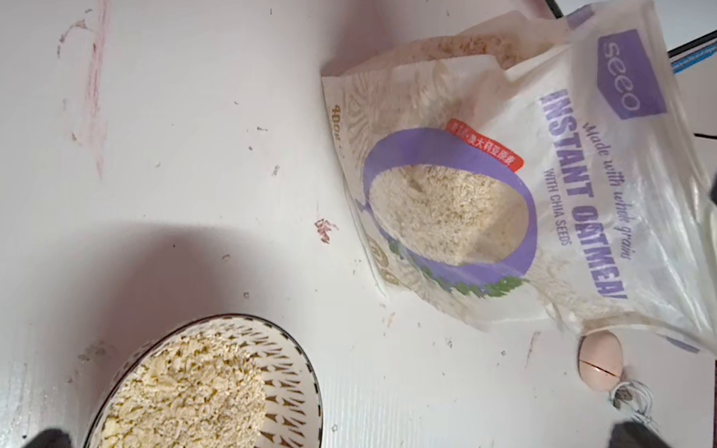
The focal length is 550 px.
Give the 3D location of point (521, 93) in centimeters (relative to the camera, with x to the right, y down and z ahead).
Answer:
(7.0, -5.4, 23.5)

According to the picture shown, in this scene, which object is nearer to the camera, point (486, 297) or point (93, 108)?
point (93, 108)

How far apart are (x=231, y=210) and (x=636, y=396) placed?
1.532 ft

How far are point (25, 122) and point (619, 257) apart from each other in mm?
276

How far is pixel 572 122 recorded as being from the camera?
9.16 inches

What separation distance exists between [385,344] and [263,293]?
4.03 inches

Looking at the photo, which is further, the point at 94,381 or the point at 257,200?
the point at 257,200

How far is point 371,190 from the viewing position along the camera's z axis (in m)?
0.324

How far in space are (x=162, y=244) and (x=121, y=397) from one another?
7.1cm

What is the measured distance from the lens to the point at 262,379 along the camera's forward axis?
30.7 cm

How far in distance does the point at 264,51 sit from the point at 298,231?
0.345 ft

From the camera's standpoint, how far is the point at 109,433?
0.874 ft

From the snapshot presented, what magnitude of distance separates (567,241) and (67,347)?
0.792 feet

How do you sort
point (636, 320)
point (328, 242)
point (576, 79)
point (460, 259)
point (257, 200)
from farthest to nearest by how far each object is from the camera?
point (328, 242)
point (257, 200)
point (460, 259)
point (636, 320)
point (576, 79)

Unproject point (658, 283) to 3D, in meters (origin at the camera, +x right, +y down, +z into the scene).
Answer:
(0.127, 0.022, 0.246)

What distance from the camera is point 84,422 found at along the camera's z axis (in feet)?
0.933

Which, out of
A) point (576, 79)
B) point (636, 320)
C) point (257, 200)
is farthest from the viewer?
point (257, 200)

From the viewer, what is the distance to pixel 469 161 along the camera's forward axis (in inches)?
10.36

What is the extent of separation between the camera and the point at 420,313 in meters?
0.413

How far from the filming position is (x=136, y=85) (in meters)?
0.280

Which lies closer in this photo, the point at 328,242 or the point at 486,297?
the point at 486,297

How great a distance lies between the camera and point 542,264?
27.0 cm

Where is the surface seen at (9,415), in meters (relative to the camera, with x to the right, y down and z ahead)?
(-0.161, 0.080, 0.264)
